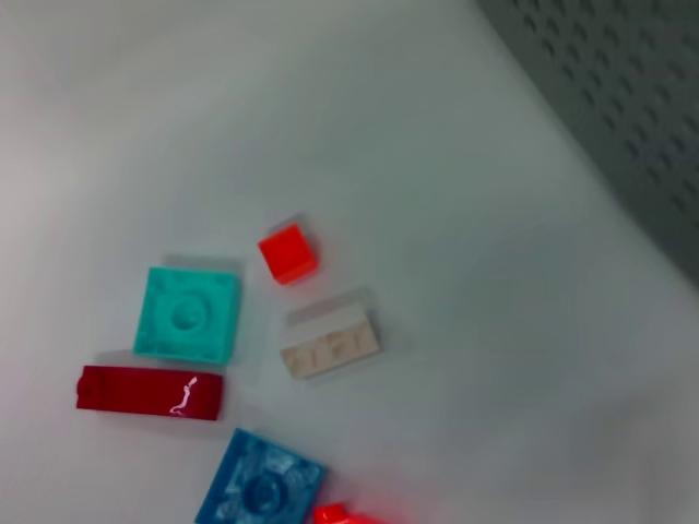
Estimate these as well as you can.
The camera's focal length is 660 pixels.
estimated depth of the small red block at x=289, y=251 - 0.229 m.
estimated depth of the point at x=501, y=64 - 0.245 m.
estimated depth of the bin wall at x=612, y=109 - 0.185 m.
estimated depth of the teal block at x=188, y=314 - 0.229 m.
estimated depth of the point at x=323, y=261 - 0.237 m.
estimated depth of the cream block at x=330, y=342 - 0.227 m.
